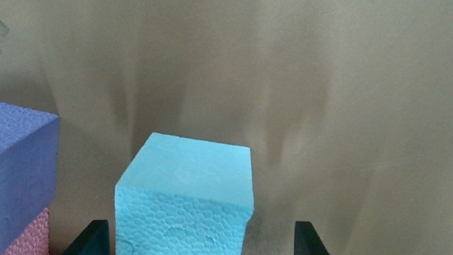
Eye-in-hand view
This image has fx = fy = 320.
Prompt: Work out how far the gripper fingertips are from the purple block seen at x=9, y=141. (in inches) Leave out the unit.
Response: 4.2

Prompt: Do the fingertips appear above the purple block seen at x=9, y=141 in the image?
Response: no

